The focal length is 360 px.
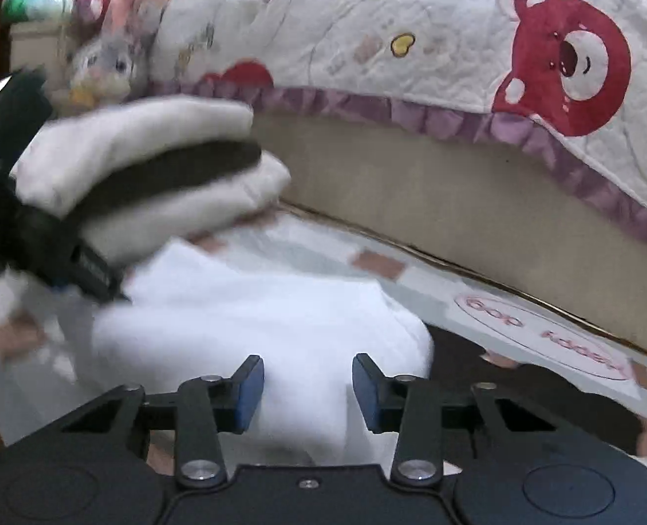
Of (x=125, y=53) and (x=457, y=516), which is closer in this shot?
(x=457, y=516)

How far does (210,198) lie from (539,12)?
0.536 meters

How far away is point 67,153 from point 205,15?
1.744ft

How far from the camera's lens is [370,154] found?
1.836 ft

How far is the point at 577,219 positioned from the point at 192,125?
1.728 feet

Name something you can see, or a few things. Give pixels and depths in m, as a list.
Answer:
- folded garment (155, 170): 0.394 m
- mat (560, 402): 0.303 m

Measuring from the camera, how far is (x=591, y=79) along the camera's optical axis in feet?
1.127

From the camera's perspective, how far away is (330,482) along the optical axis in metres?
0.054

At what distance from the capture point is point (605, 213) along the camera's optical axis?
38.9 centimetres

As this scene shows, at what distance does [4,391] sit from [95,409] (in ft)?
0.824

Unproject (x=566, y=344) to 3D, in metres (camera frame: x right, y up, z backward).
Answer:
(0.327, -0.106, -0.403)

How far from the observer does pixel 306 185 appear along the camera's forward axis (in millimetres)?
637

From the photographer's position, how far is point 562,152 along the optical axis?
0.385 meters

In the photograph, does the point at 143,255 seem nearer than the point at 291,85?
Yes

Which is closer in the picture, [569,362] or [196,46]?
[569,362]

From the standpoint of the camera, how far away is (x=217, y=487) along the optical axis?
0.051 m

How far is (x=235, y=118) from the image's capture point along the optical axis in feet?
1.574

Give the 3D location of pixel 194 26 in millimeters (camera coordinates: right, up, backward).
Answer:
(-271, 517, -637)
